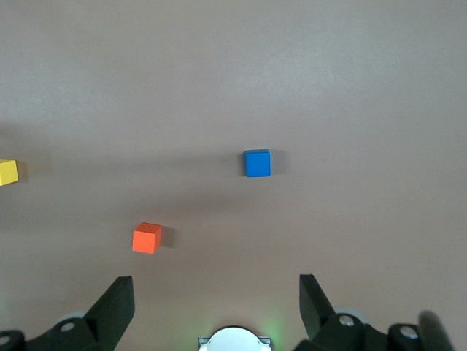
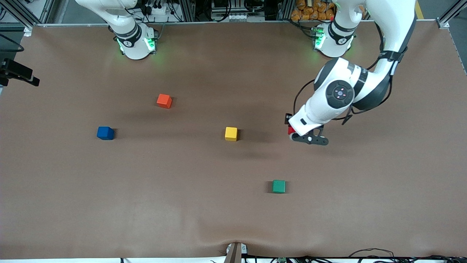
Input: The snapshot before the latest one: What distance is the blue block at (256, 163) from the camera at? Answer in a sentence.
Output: Looking through the camera, the blue block at (256, 163) is about 57.4cm away.
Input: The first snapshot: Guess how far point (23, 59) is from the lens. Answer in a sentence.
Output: Point (23, 59) sits 60.0cm from the camera.
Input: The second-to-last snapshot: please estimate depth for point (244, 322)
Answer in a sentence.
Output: As far as I can tell, point (244, 322) is 71.7cm from the camera.
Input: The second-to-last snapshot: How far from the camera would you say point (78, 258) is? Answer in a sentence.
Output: Measured from the camera, point (78, 258) is 70.3cm away.
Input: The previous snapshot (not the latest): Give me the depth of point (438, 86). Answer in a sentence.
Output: As far as I can tell, point (438, 86) is 56.4cm from the camera.
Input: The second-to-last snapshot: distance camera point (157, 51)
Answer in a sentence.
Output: In camera coordinates, point (157, 51) has a depth of 58.0cm.
